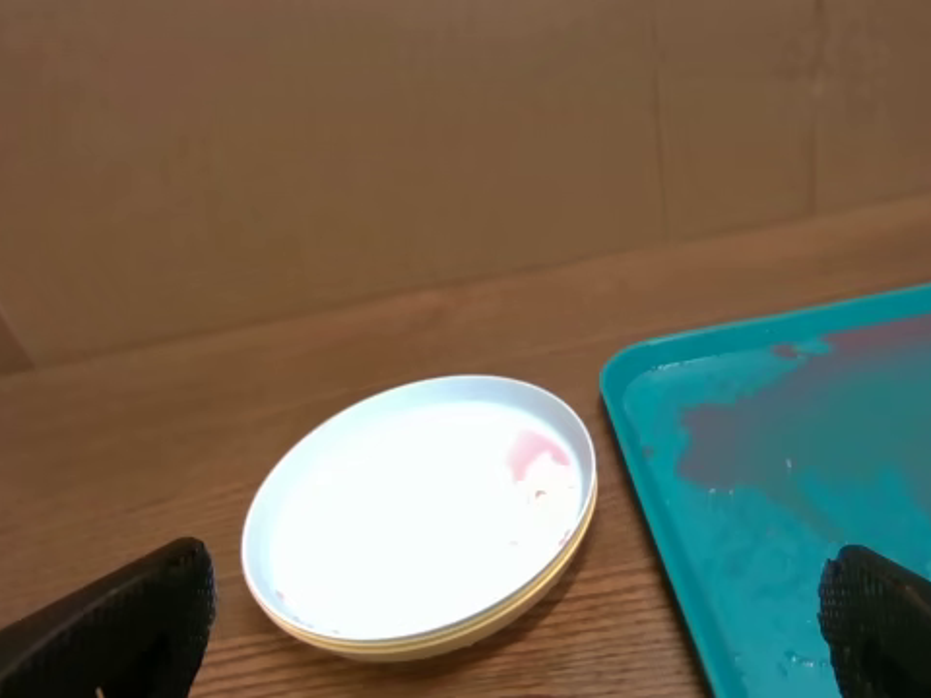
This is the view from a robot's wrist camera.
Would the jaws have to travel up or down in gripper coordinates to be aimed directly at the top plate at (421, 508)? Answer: down
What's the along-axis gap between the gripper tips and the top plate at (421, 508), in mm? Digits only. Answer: 200
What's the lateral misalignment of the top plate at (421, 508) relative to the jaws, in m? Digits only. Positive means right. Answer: -0.054
